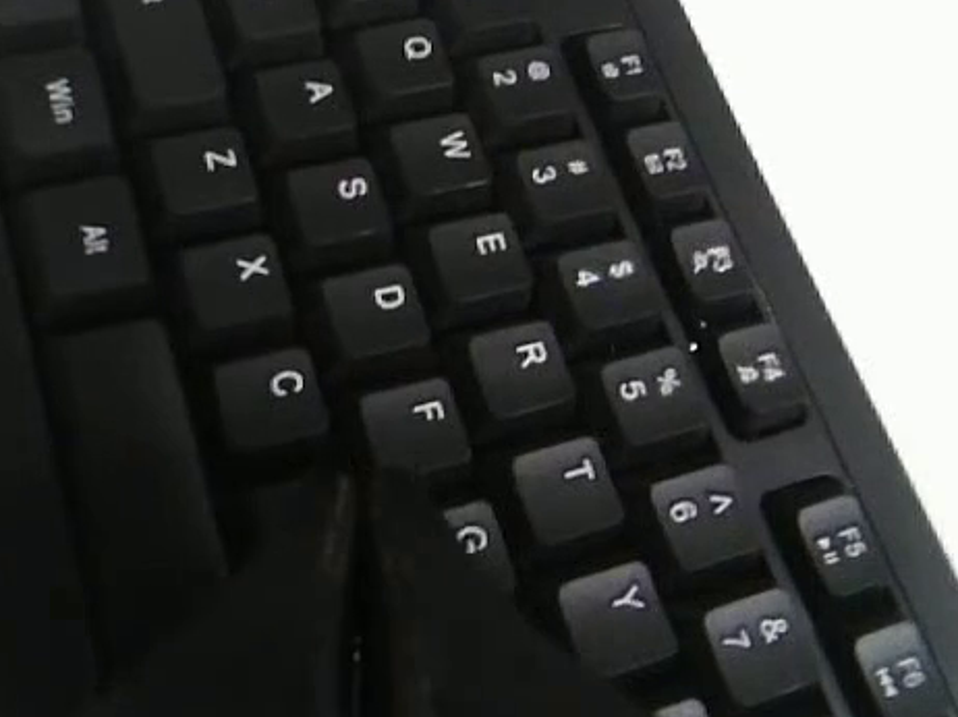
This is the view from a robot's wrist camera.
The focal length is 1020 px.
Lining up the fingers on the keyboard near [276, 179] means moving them 1 cm left and 4 cm up.
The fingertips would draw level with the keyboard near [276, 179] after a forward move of 6 cm.
